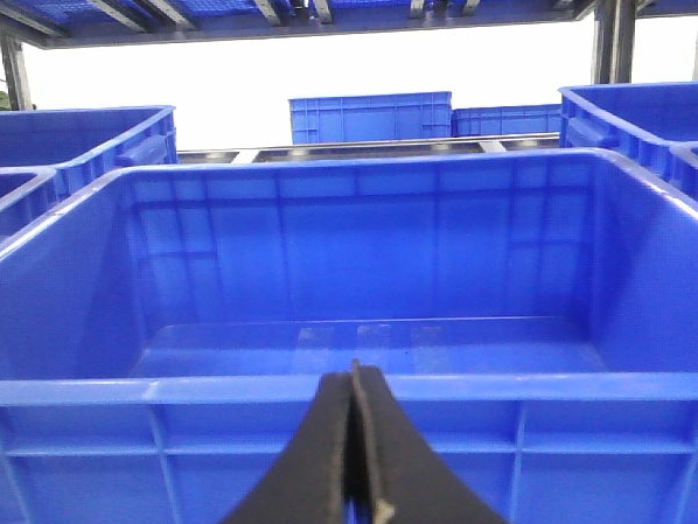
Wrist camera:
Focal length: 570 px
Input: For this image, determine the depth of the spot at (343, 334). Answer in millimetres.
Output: 525
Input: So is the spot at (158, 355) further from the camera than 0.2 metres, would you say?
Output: Yes
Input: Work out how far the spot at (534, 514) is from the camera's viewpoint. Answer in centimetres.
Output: 23.1
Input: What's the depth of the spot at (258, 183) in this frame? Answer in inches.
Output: 19.4
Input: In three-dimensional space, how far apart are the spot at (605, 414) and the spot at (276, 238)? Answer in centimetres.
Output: 35.2
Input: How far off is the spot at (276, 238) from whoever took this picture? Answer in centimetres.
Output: 51.3
